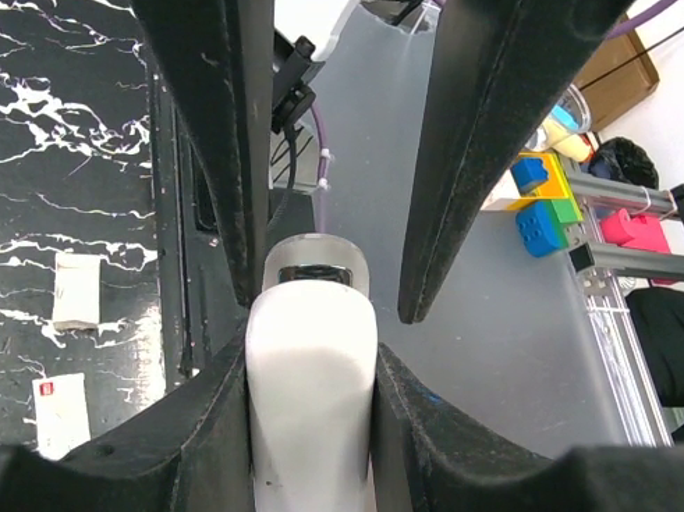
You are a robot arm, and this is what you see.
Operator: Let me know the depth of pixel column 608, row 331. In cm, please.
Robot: 69.5
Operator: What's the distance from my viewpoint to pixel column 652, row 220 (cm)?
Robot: 85.4
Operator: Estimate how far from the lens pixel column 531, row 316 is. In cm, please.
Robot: 63.6
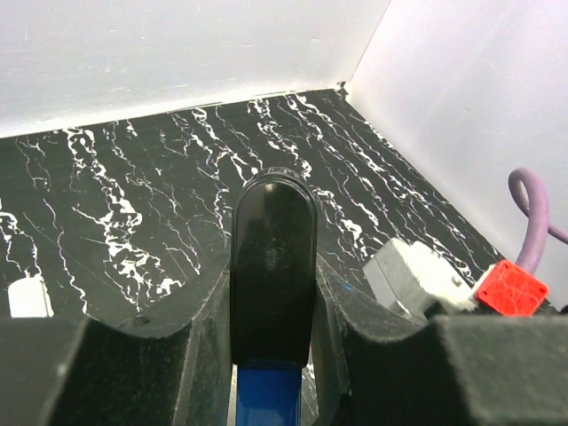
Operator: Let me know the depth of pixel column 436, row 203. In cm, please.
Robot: 70.3
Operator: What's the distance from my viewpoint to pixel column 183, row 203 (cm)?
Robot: 52.4
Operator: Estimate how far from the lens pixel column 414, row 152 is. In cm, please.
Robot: 78.0
